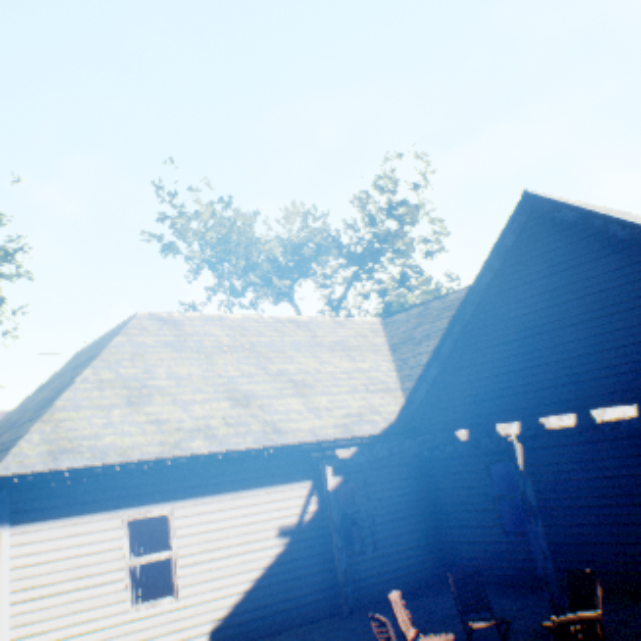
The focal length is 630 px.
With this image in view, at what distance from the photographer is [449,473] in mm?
15916

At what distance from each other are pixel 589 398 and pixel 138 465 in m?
8.83

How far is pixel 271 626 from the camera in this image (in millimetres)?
12823

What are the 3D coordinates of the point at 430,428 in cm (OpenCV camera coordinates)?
(258, 259, 1635)

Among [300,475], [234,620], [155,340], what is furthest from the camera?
[155,340]

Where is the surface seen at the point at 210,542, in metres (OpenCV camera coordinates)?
(-2.19, 4.21, 12.42)

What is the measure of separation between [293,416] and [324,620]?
4143 millimetres

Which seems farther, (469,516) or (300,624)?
(469,516)

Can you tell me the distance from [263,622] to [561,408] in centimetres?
730

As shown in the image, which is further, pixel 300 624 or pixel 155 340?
pixel 155 340

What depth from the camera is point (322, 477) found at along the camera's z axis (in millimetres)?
14490

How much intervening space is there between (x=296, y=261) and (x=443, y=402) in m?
28.5

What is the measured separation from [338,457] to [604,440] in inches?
205

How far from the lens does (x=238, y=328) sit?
19.4 metres

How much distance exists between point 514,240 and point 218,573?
9.13 metres

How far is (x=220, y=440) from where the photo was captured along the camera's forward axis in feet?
43.0

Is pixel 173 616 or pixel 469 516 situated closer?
pixel 173 616

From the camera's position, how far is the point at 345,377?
719 inches

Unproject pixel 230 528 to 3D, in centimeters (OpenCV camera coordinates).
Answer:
(-186, 405, 1276)

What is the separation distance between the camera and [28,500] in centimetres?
1043

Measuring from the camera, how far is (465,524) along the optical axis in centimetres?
1560

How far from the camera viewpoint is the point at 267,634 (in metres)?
12.7

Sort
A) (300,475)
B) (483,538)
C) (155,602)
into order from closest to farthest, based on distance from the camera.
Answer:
(155,602), (300,475), (483,538)
